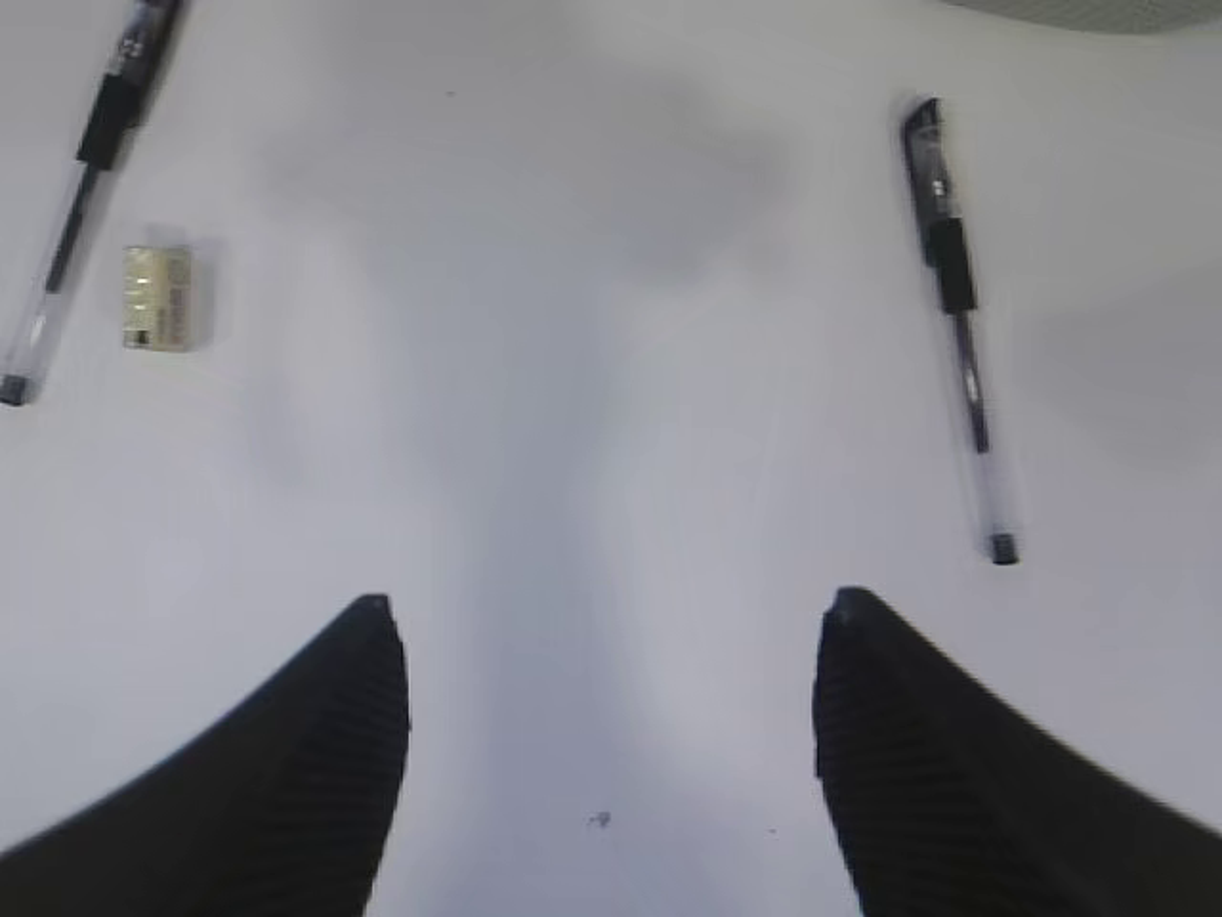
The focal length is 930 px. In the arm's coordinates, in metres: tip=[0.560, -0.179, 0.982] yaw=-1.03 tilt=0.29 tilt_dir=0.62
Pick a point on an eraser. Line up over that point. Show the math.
Eraser: at (159, 293)
Where the gripper would land: (609, 421)
Gap right in the image: about -0.139 m
Gap up in the image: about 0.043 m
Image right, in the arm's axes = (cos(yaw), sin(yaw)) = (cos(-1.03), sin(-1.03)) = (0.515, -0.857)
Image up, in the arm's axes = (-sin(yaw), cos(yaw)) = (0.857, 0.515)
Move = gap right * image right + gap up * image up = -0.139 * (0.515, -0.857) + 0.043 * (0.857, 0.515) = (-0.035, 0.141) m
New position = tip + move = (0.560, -0.179) + (-0.035, 0.141) = (0.525, -0.038) m
Distance to move = sqrt((-0.035)^2 + 0.141^2) = 0.145 m
Lined up before moving (within 0.02 m)? 0.145 >= 0.02, so no
